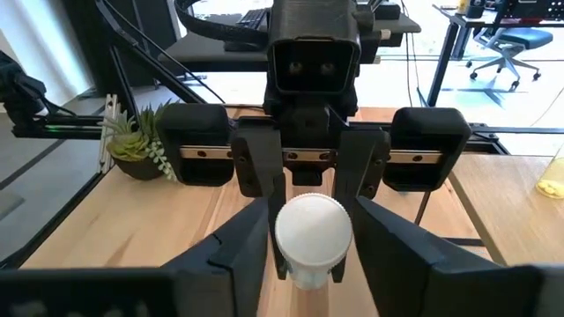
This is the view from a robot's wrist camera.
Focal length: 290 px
With x set to the yellow bottle at pixel (551, 181)'s center column, would img[:, x:] contain the white cap at pixel (314, 227)'s center?
No
If this photo were flipped horizontally, which side would the yellow bottle at pixel (551, 181) be on, right or left?
Left
